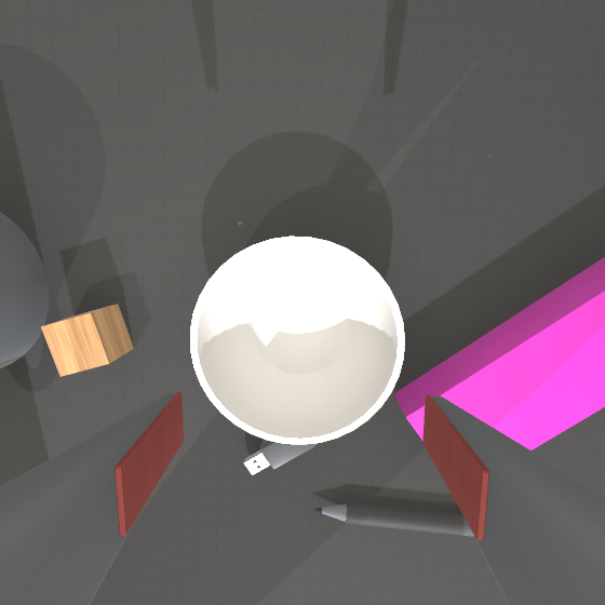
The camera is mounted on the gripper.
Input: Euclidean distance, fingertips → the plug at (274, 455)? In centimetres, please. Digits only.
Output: 9.6
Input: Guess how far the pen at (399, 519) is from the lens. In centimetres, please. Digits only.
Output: 20.4
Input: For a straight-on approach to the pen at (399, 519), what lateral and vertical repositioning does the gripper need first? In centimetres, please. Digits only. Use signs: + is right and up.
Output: (4.9, -9.2)
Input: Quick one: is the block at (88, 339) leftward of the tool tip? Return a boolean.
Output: true
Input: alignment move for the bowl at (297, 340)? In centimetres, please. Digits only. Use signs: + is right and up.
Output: (-0.4, 0.1)
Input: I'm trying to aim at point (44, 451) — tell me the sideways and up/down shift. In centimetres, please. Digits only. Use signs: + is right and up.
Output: (-14.2, -6.3)
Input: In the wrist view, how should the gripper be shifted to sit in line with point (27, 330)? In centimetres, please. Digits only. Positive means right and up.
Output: (-13.4, 0.7)
